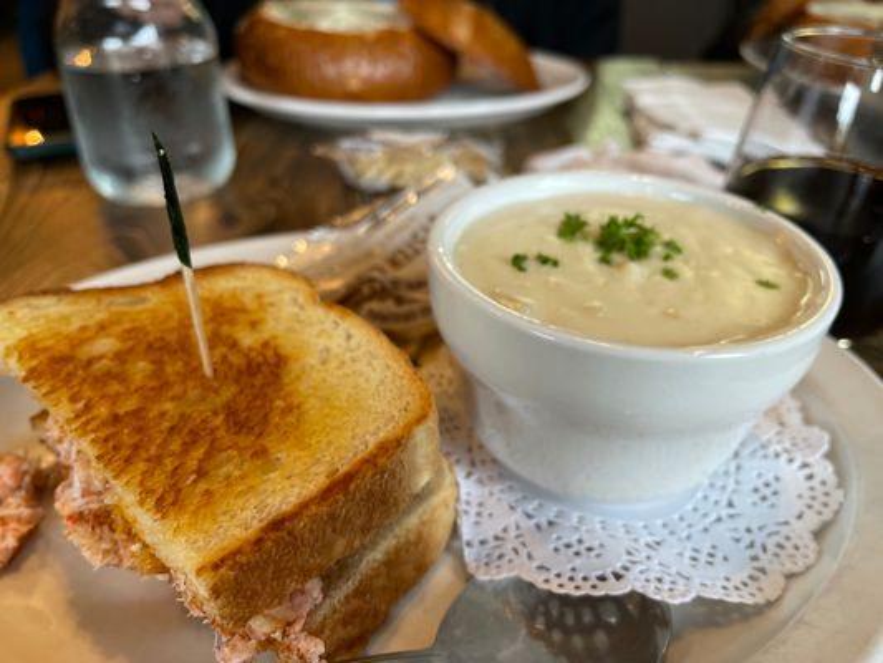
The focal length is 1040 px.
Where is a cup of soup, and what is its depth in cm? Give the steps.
Position in the image: (625, 325)
Edge pixels: (436, 315), (824, 335)
Size in the image = √((824 - 436)² + (335 - 315)²) = 389 px
Real size ≈ 11.2 cm
Depth = focal length · real size / size in the image = 1040 · 11.2 / 389 = 29.9 cm
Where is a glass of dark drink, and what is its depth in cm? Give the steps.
Position in the image: (824, 156)
Edge pixels: (804, 30), (854, 335)
Size in the image = √((854 - 804)² + (335 - 30)²) = 309 px
Real size ≈ 11.6 cm
Depth = focal length · real size / size in the image = 1040 · 11.6 / 309 = 39.0 cm
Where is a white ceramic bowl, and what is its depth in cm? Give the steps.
Position in the image: (612, 385)
Edge pixels: (439, 329), (781, 395)
Size in the image = √((781 - 439)² + (395 - 329)²) = 348 px
Real size ≈ 9.7 cm
Depth = focal length · real size / size in the image = 1040 · 9.7 / 348 = 29.0 cm
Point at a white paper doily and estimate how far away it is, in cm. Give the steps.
Position in the image: (653, 549)
Edge pixels: (461, 506), (829, 519)
Size in the image = √((829 - 461)² + (519 - 506)²) = 368 px
Real size ≈ 10.7 cm
Depth = focal length · real size / size in the image = 1040 · 10.7 / 368 = 30.2 cm
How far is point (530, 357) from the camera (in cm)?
28.1
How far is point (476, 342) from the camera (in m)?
0.294
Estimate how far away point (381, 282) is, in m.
0.392
